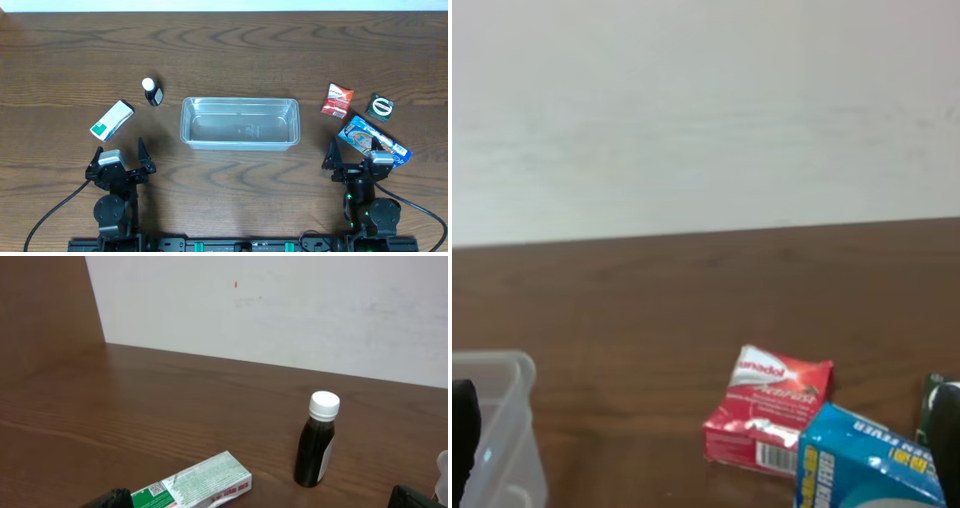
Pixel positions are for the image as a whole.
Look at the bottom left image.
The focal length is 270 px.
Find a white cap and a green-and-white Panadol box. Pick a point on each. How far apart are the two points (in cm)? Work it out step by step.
White cap: at (324, 406), depth ≈ 26.6 cm
Green-and-white Panadol box: at (191, 496), depth ≈ 26.2 cm
Difference in the image plane ≈ 15.8 cm
Depth difference = 26.6 − 26.2 = 0.4 cm
Total distance = √(difference in the image plane² + depth difference²) = √(15.8² + 0.4²) = 15.8 cm
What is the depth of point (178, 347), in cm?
65.7
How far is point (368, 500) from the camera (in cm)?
30.6
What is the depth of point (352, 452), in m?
0.377
